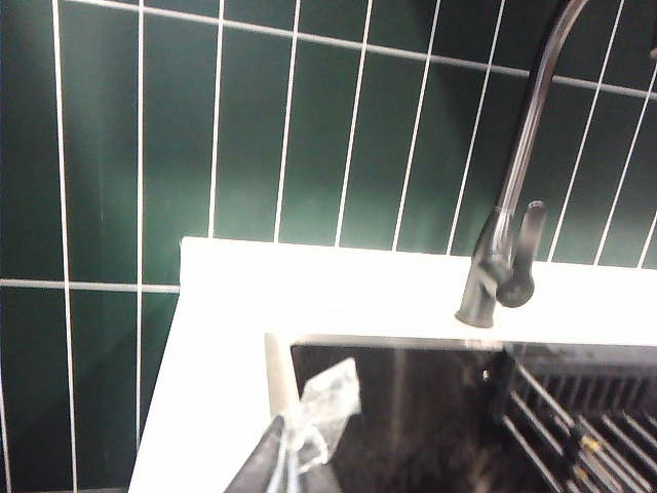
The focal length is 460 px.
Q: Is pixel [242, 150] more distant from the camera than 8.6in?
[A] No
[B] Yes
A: [B] Yes
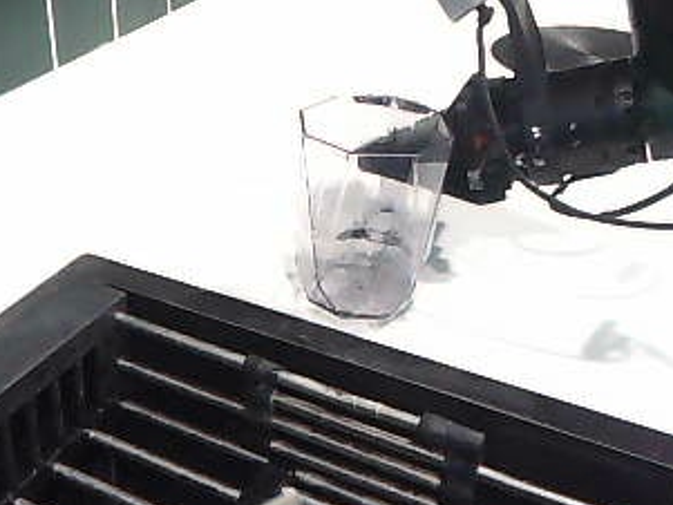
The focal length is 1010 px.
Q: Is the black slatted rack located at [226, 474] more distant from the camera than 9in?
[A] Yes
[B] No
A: [A] Yes
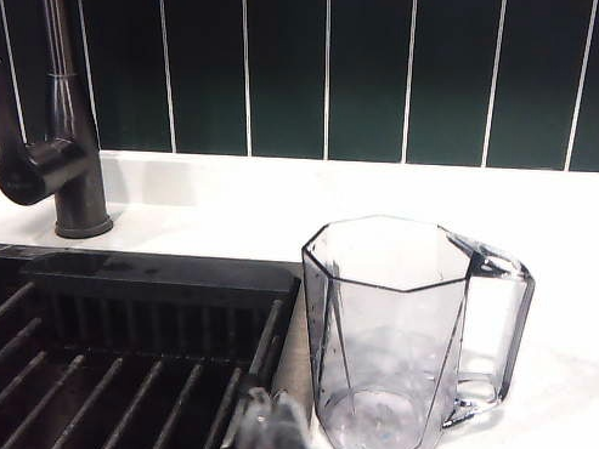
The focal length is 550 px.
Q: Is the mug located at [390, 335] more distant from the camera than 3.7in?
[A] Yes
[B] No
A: [A] Yes
